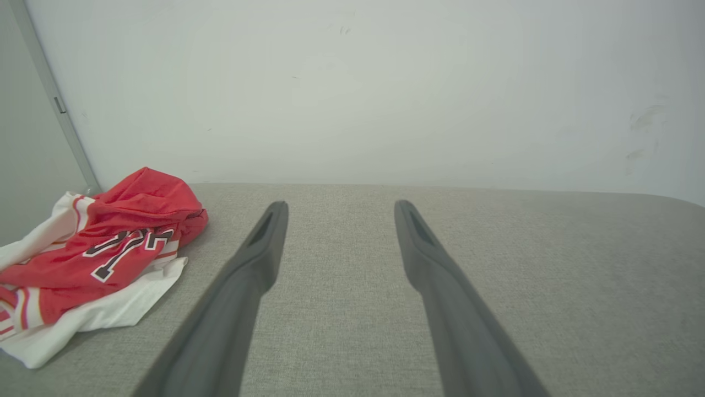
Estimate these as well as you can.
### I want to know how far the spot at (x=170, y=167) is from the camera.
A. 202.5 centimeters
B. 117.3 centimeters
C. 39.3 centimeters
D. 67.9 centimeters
D

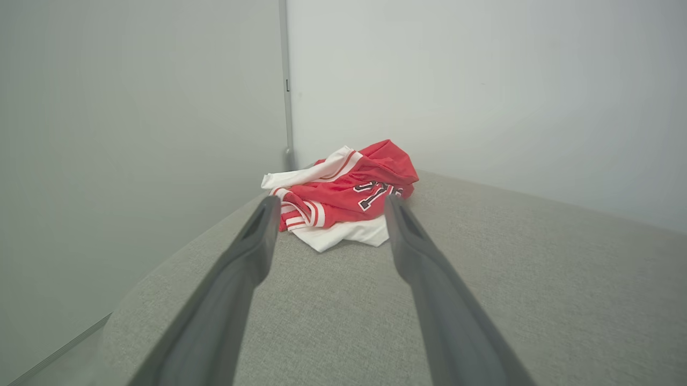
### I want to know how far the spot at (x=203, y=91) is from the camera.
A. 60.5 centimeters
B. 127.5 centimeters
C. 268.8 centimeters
A

